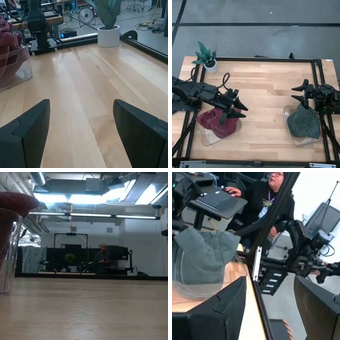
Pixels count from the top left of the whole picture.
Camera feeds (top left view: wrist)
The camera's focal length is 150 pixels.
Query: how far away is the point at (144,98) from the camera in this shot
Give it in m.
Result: It's roughly 0.338 metres from the lens.
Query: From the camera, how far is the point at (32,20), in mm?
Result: It's roughly 614 millimetres from the lens.
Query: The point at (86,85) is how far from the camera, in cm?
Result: It's 40.1 centimetres away.
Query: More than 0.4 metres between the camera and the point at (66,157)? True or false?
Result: false
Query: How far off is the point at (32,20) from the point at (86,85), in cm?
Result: Somewhere around 40.8 centimetres.
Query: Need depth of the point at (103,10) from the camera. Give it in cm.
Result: About 62.7 centimetres from the camera.
